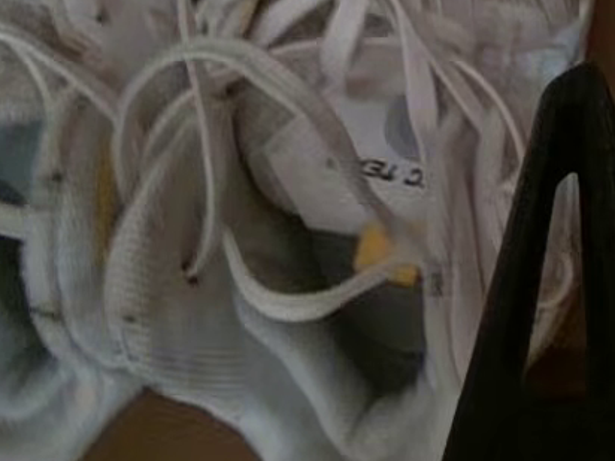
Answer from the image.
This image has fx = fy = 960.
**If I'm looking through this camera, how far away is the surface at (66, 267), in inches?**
I'd say 7.8 inches.

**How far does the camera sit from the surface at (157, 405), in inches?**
Roughly 12.4 inches from the viewpoint.

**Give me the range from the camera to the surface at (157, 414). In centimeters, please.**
The depth is 31.4 centimeters.

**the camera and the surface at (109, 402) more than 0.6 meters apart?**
no

